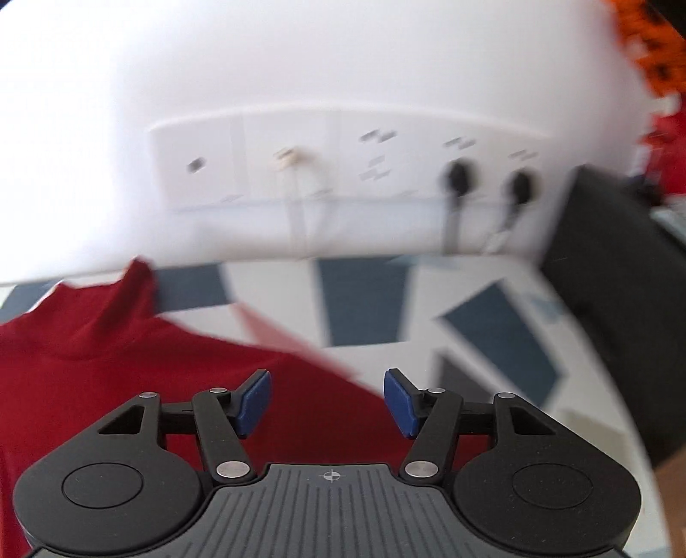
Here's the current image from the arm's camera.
Relative to the camera, is point x=376, y=122 nearer than point x=354, y=416? Reply YES or NO.

NO

How far does the camera sit from point x=291, y=365?

22.4 cm

Tell me how far into the scene point x=168, y=366 sits, measured from the camera.

22.4 cm

